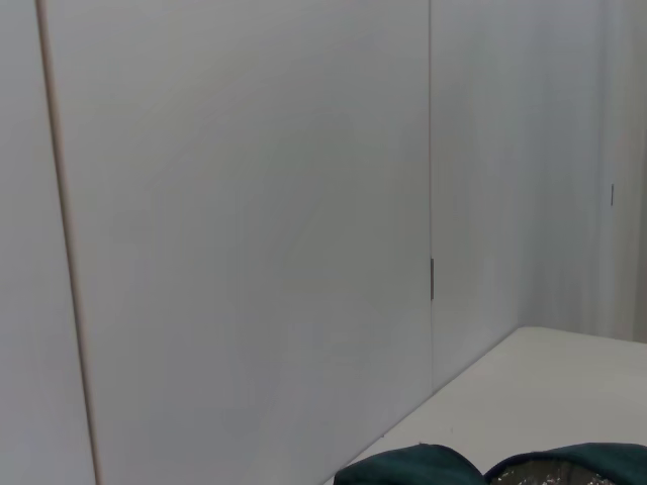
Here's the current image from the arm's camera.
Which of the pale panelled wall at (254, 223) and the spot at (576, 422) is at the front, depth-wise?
The pale panelled wall at (254, 223), it seems.

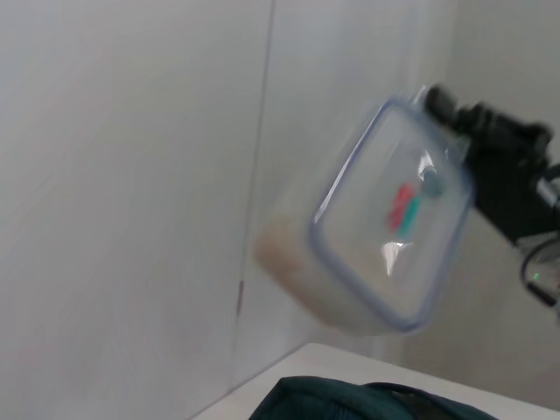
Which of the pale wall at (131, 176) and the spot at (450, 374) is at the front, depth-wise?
The pale wall at (131, 176), it seems.

